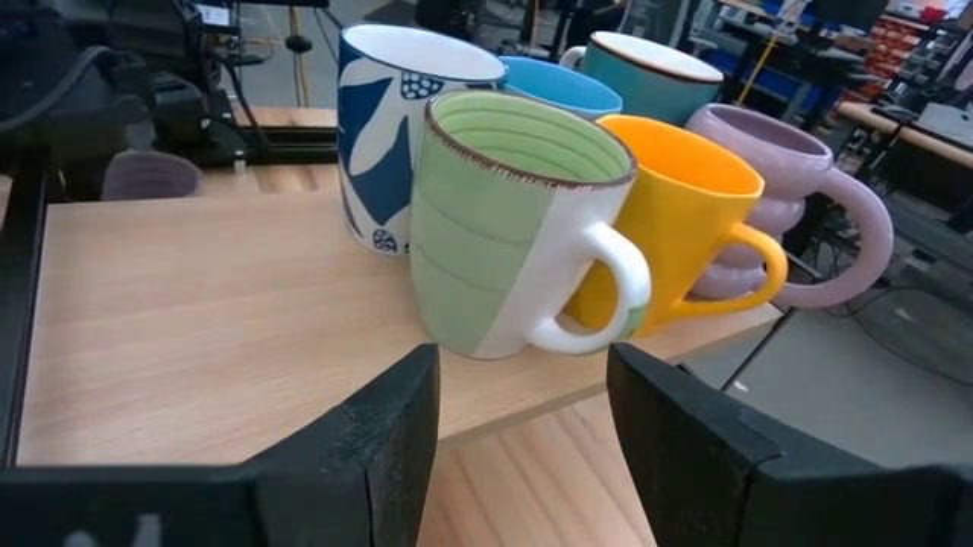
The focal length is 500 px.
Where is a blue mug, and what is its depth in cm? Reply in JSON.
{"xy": [403, 63], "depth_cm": 22.4}
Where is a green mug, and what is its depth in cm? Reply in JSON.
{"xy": [525, 172], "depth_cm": 16.6}
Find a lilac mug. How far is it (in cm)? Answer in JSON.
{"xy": [788, 157], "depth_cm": 26.5}
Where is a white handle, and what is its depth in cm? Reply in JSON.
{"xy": [610, 248], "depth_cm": 18.1}
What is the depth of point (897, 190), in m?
2.304
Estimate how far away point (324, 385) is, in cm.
21.0
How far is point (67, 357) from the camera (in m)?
0.190
